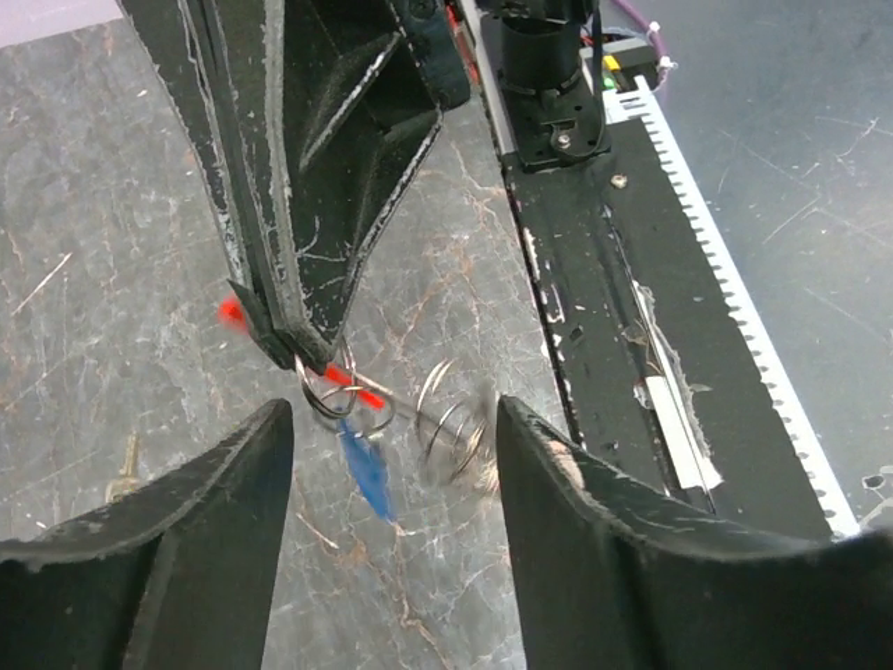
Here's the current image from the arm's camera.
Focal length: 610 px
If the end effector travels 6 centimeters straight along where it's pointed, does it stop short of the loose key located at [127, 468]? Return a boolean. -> True
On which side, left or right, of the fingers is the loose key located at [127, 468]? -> Left
